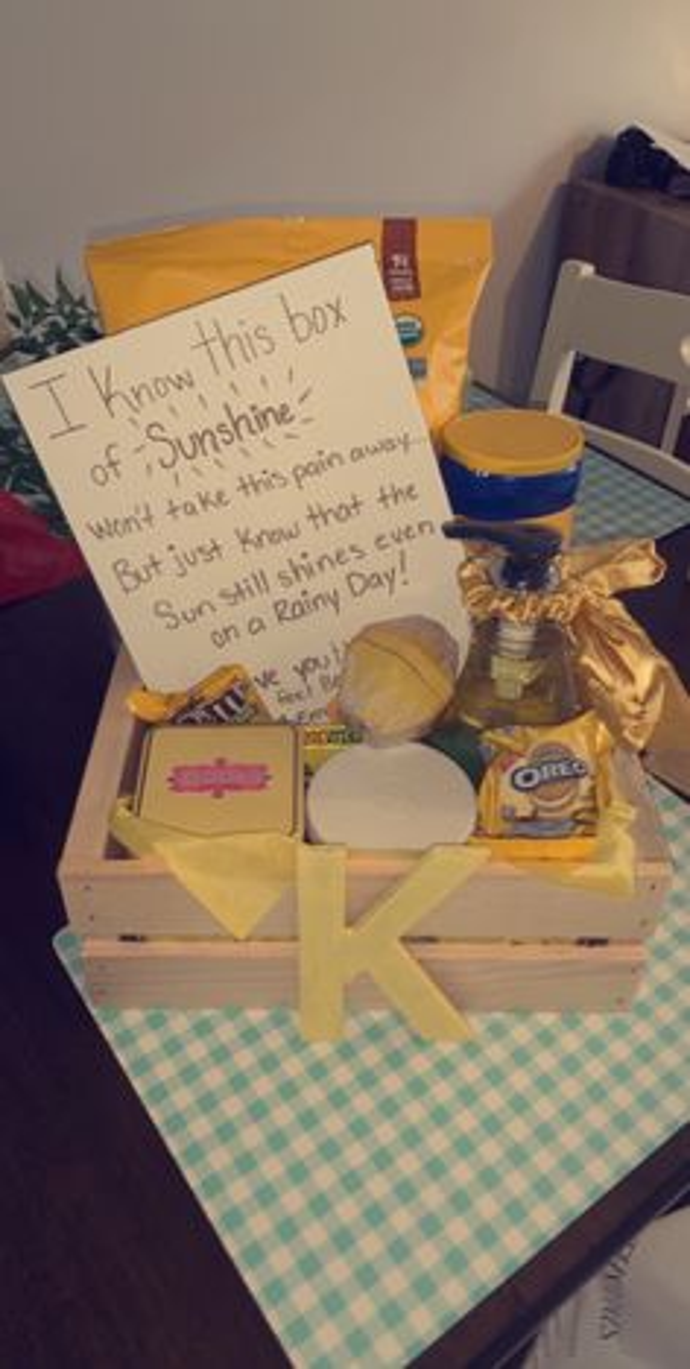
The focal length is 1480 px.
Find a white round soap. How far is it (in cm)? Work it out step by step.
Pixel: (390, 800)
Edges: (308, 800), (475, 800)
Size in pixels = 475 - 308 = 167 px
Physical size: about 8.8 cm
Distance = focal length * physical size / size in pixels = 1480 * 8.8 / 167 = 78.0 cm
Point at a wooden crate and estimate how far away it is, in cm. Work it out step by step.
Pixel: (451, 943)
Edges: (65, 890), (638, 943)
Size in pixels = sqrt((638 - 65)^2 + (943 - 890)^2) = 575 px
Physical size: about 30.4 cm
Distance = focal length * physical size / size in pixels = 1480 * 30.4 / 575 = 78.2 cm
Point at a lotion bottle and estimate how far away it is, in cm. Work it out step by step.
Pixel: (518, 645)
Edges: (513, 525), (518, 723)
Size in pixels = sqrt((518 - 513)^2 + (723 - 525)^2) = 198 px
Physical size: about 10.8 cm
Distance = focal length * physical size / size in pixels = 1480 * 10.8 / 198 = 80.7 cm
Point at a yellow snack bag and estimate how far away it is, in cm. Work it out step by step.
Pixel: (276, 247)
Edges: (86, 253), (478, 299)
Size in pixels = sqrt((478 - 86)^2 + (299 - 253)^2) = 395 px
Physical size: about 23.6 cm
Distance = focal length * physical size / size in pixels = 1480 * 23.6 / 395 = 88.4 cm
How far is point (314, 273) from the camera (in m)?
0.846
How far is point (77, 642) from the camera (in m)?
1.093
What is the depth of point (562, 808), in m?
0.760
